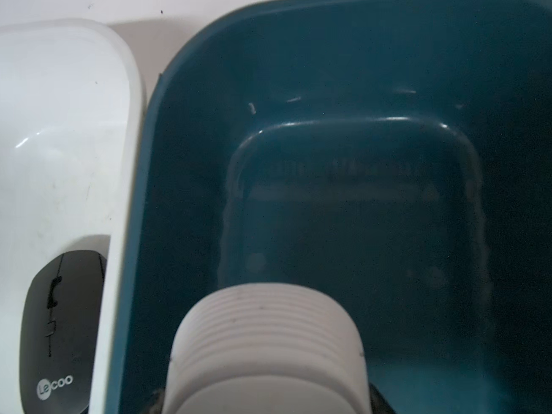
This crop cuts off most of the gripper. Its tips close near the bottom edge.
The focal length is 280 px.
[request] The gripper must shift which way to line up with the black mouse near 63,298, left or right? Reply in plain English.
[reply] left
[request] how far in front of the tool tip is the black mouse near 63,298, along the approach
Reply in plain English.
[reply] The black mouse near 63,298: 6.0 cm.
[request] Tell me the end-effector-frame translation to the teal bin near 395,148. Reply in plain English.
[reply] Move 6.8 cm to the right, 5.8 cm up and 9.7 cm forward.
